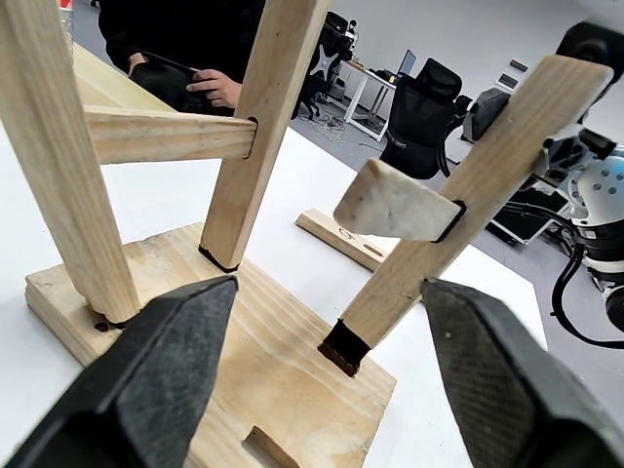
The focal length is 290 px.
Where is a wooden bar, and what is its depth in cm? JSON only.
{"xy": [88, 219], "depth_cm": 13.1}
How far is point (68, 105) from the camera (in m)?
0.102
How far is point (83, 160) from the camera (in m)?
0.115
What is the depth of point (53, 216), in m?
0.129
